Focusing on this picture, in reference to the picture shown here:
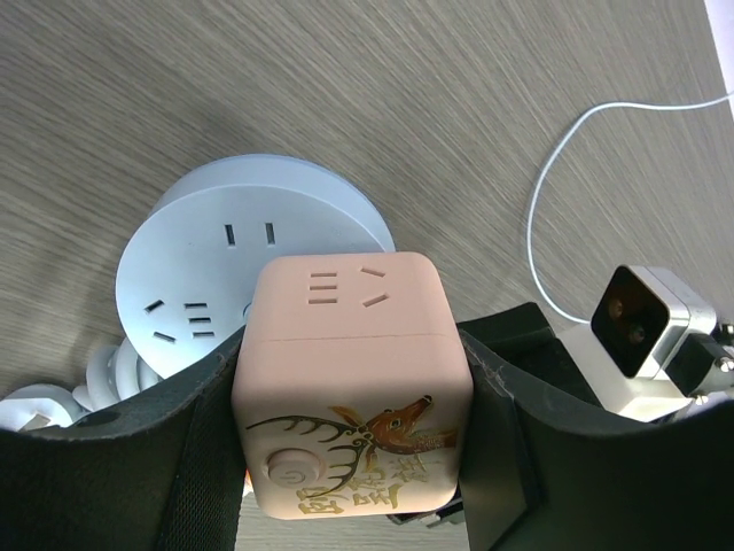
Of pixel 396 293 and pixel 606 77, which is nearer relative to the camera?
pixel 396 293

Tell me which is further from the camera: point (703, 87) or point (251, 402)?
point (703, 87)

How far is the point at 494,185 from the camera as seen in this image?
13.24 inches

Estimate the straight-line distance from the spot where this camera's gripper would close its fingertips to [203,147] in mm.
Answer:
130

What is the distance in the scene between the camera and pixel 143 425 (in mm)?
69

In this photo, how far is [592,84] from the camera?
0.363 m

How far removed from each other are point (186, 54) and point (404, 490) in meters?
0.199

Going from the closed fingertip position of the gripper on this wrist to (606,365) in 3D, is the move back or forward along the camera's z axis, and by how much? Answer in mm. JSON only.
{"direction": "forward", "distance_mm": 64}

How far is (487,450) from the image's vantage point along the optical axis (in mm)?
91

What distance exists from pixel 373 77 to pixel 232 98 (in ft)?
0.271

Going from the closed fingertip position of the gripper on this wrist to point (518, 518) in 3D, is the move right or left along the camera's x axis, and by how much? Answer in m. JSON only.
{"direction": "right", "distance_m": 0.029}

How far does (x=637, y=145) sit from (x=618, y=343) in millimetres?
303

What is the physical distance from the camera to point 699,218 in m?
0.556

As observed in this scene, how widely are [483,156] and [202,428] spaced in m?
0.288

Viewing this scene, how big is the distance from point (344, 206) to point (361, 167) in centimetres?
13.3

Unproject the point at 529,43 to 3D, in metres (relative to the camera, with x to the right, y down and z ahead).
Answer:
(0.112, -0.164, 0.311)

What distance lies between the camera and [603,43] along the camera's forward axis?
35.5 centimetres

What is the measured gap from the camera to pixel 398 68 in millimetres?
262

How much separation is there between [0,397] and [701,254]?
0.733 m

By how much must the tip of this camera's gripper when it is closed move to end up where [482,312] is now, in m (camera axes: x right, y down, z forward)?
(0.098, 0.011, 0.225)

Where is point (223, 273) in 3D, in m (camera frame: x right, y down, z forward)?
(-0.047, -0.001, 0.145)

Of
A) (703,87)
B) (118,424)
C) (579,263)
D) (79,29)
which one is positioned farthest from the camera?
(703,87)

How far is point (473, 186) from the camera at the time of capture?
32.4cm

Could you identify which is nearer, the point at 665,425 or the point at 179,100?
the point at 665,425

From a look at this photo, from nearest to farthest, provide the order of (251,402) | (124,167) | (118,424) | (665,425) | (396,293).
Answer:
(665,425), (118,424), (251,402), (396,293), (124,167)

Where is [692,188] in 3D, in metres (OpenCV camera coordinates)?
(0.379, -0.104, 0.521)

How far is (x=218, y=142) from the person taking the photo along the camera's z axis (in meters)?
0.219
